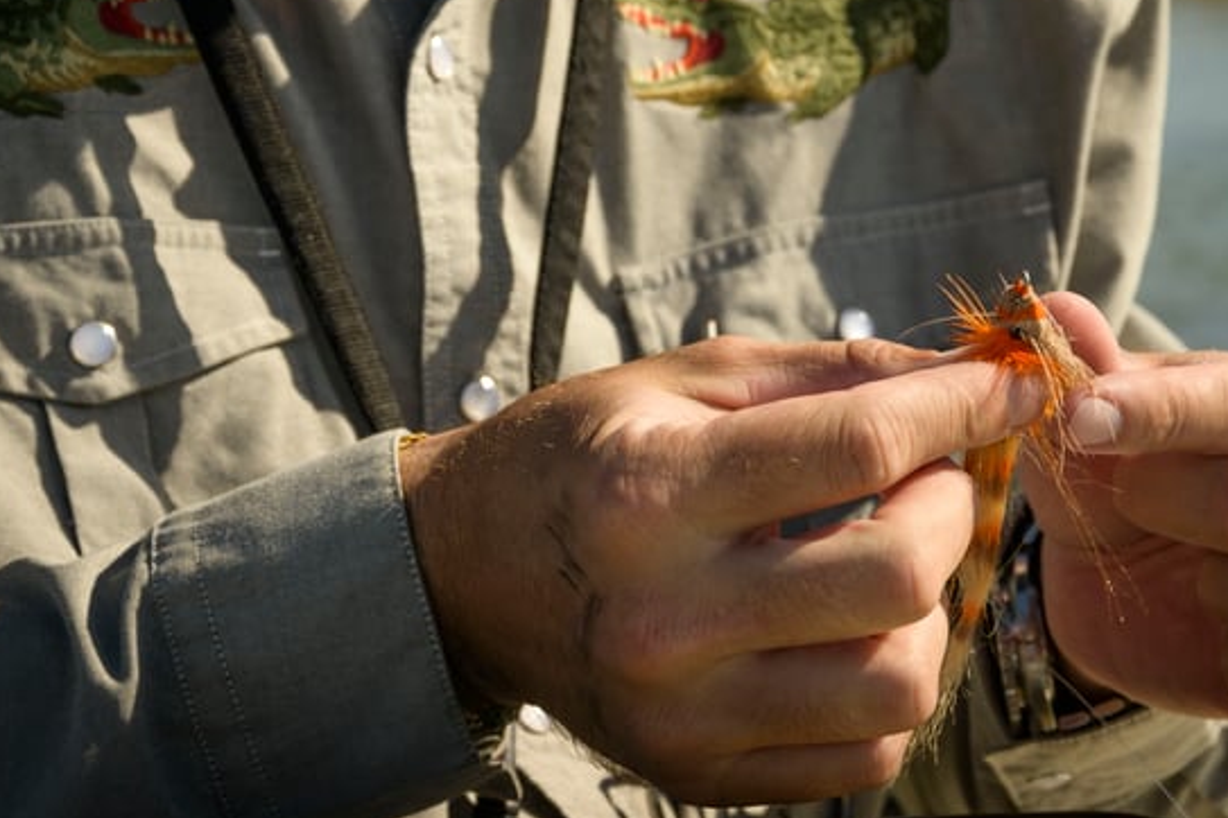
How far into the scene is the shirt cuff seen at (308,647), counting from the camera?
around 63.6 centimeters
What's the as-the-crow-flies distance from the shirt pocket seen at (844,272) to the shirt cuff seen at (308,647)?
around 23.0 centimeters
